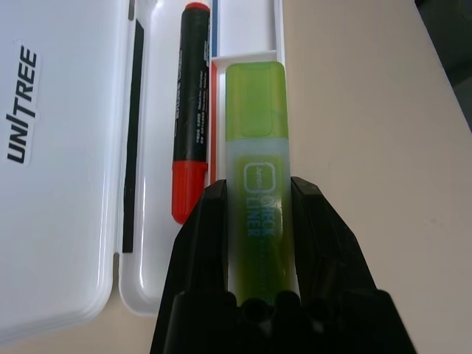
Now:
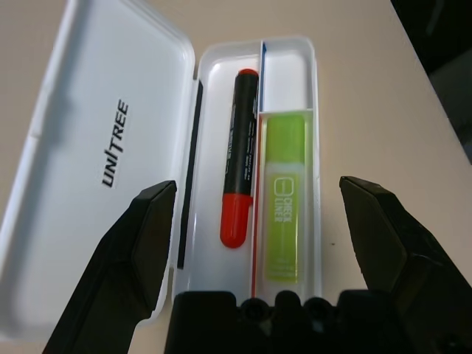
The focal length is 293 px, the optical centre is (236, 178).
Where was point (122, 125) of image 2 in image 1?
[31, 80]
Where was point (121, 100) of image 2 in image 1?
[24, 47]
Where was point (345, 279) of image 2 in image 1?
hidden
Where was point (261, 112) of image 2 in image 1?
[214, 58]
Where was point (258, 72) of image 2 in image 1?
[209, 6]
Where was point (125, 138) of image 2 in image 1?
[37, 98]
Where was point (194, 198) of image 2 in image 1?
[141, 168]
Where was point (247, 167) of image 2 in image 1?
[199, 127]
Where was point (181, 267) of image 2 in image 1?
[129, 251]
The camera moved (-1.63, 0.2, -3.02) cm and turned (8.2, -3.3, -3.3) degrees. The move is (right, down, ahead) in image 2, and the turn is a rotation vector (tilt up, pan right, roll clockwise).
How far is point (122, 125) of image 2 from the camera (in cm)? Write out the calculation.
Same point in image 1: (31, 80)
Lens distortion: small
Corrected for the turn = (31, 80) rotated by (-8.2, 3.3, 3.3) degrees = (67, 117)
Disparity in x = 67 - 122 = -55 px
Pixels from centre = 67 - 236 = -169 px
Depth = (focal length * move right - pixels from centre * move ahead) / disparity = (293 * (-1.63) - (-169) * (-3.02)) / (-55) = (-477.59 - 510.38) / (-55) = -987.97 / (-55) = 18.0 cm
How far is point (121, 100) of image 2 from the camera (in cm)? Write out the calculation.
Same point in image 1: (24, 47)
Lens distortion: small
Corrected for the turn = (24, 47) rotated by (-8.2, 3.3, 3.3) degrees = (65, 88)
Disparity in x = 65 - 121 = -56 px
Pixels from centre = 65 - 236 = -171 px
Depth = (focal length * move right - pixels from centre * move ahead) / disparity = (293 * (-1.63) - (-171) * (-3.02)) / (-56) = (-477.59 - 516.42) / (-56) = -994.01 / (-56) = 17.8 cm
